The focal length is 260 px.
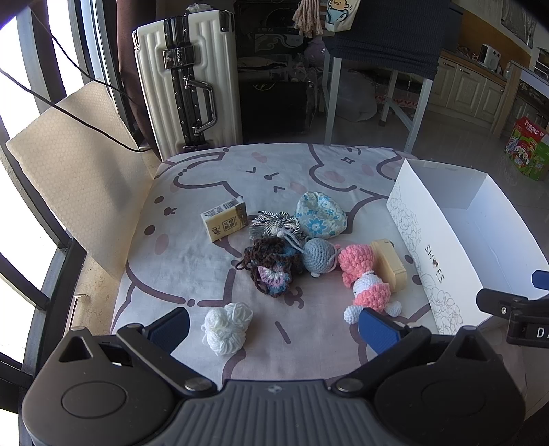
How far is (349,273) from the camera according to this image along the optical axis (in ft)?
1.189

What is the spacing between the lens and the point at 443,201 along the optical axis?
1.605 feet

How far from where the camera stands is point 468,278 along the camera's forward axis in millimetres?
264

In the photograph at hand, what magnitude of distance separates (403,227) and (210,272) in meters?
0.351

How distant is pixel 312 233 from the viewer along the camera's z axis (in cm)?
42.3

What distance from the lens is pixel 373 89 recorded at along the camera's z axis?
105.9cm

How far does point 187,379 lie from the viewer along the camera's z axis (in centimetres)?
6.1

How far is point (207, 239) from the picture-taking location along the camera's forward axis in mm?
438

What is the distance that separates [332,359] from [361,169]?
450 mm

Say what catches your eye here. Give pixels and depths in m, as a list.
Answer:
- white yarn ball (226, 326): 0.302 m

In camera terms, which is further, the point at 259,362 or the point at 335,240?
the point at 335,240

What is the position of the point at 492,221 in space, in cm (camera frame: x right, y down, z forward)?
(50.3, -6.7, 42.2)

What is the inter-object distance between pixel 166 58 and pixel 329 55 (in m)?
0.827

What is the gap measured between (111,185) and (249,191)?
28.6 cm

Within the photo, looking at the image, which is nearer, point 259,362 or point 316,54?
point 259,362

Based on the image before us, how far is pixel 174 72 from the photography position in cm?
45.7

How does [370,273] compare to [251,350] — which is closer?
[251,350]

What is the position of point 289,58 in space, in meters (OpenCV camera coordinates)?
(0.075, -0.920, 0.973)
